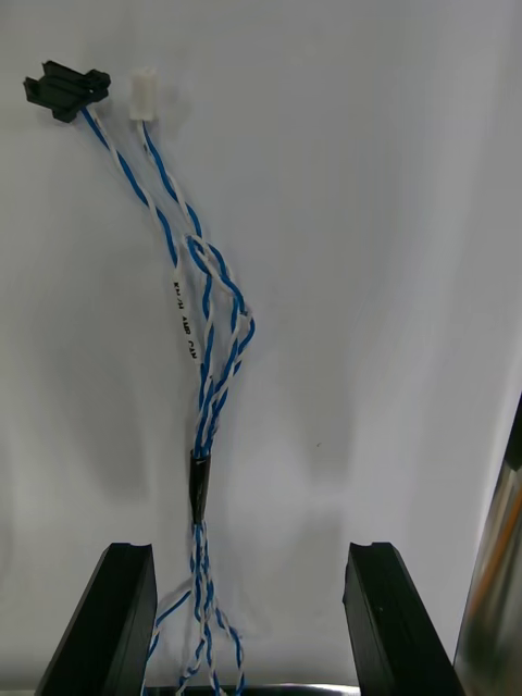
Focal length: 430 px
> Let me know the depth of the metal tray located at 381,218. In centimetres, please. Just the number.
10
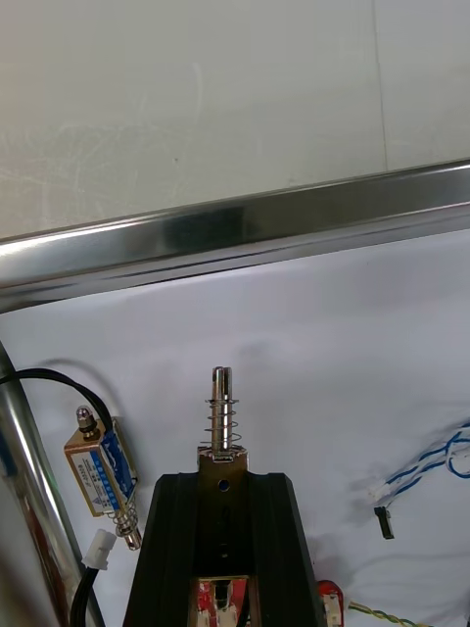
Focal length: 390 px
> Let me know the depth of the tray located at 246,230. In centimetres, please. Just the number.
10
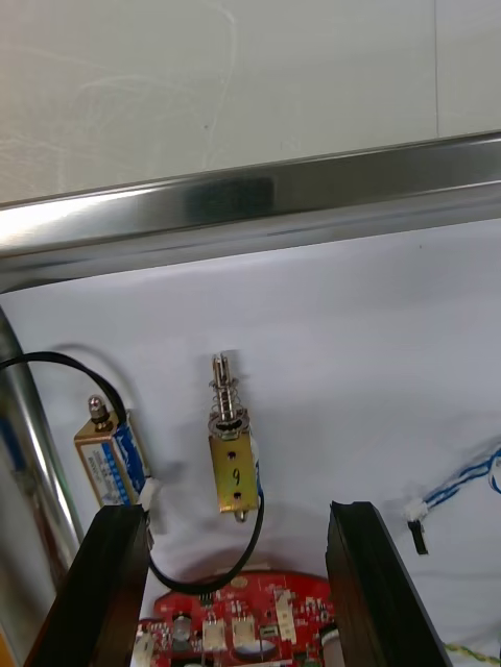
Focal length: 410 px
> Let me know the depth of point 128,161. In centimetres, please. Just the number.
12
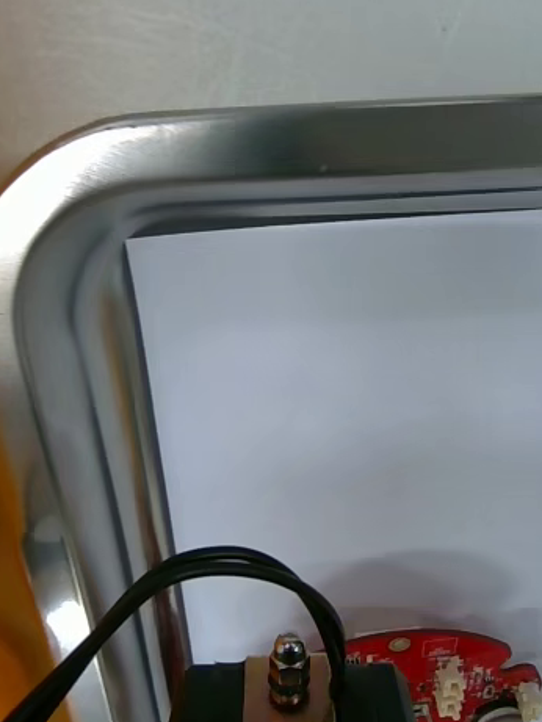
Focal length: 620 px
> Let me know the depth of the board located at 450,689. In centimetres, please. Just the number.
17
